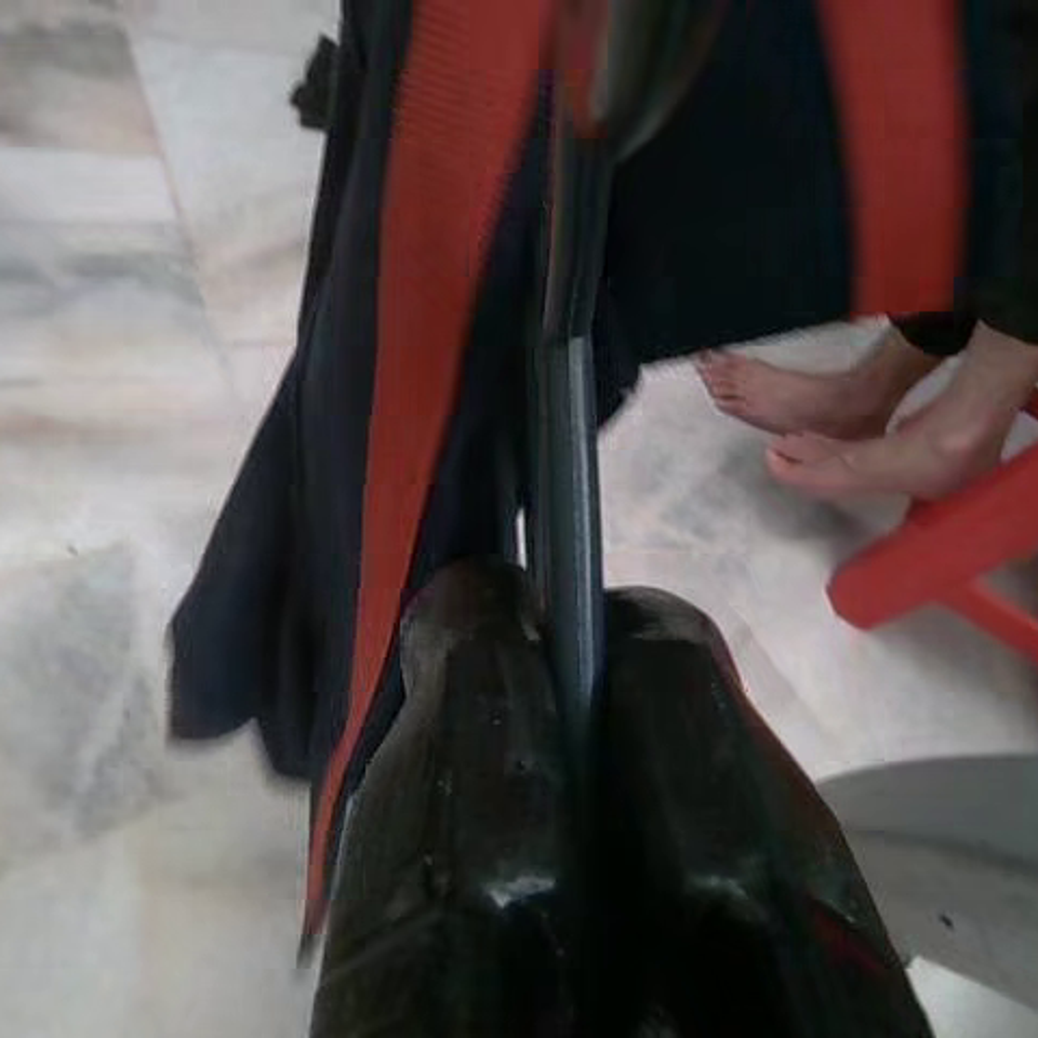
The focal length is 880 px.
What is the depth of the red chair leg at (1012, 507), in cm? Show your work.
Real size ≈ 7.6 cm
Endpoints: (992, 474), (1037, 546)
Size in pixels = sqrt((1037 - 992)^2 + (546 - 474)^2) = 85 px
Depth = focal length * real size / size in pixels = 880 * 7.6 / 85 = 78.7 cm
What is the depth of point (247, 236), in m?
1.021
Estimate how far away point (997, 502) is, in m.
0.800
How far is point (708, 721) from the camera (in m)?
0.065
